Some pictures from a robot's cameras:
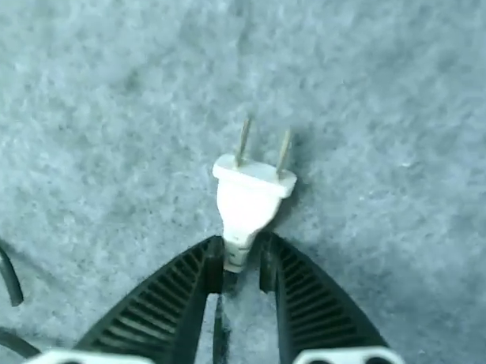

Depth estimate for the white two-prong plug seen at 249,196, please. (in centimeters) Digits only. 10.3
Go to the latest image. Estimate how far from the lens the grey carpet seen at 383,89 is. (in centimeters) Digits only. 9.7
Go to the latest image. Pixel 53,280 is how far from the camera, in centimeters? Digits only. 15.0
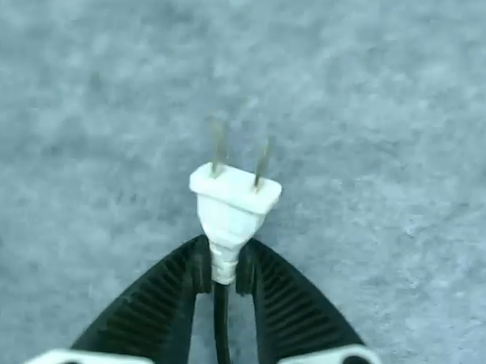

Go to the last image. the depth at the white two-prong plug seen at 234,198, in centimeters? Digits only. 10.1
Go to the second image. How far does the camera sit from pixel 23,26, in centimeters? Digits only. 8.5
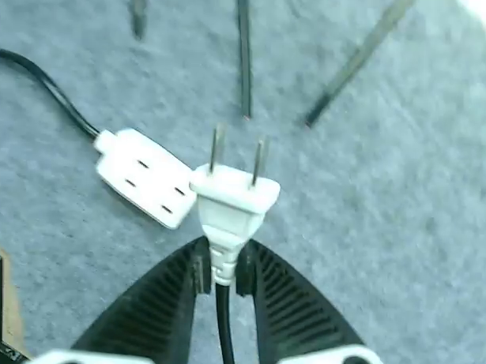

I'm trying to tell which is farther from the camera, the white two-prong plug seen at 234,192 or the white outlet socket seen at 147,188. white outlet socket
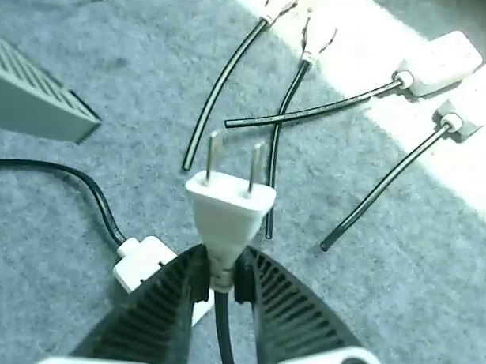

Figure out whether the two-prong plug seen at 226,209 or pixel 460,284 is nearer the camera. two-prong plug seen at 226,209
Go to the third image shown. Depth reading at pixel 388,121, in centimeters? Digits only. 19.2
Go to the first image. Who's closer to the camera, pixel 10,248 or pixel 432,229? pixel 432,229
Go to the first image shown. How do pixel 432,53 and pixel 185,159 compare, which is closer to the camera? pixel 432,53
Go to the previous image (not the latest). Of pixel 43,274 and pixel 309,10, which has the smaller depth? pixel 309,10
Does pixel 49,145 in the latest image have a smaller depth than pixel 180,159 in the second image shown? No.
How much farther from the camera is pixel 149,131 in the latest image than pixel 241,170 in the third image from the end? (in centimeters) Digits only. 11.8
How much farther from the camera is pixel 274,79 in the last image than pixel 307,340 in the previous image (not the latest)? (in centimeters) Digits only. 15.5
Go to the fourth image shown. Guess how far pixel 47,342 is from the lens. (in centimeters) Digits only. 18.2
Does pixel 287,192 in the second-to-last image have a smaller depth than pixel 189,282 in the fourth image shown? No.
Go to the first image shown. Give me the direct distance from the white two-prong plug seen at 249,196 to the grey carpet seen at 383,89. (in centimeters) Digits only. 4.7
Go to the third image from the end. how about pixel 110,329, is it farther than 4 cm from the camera Yes.
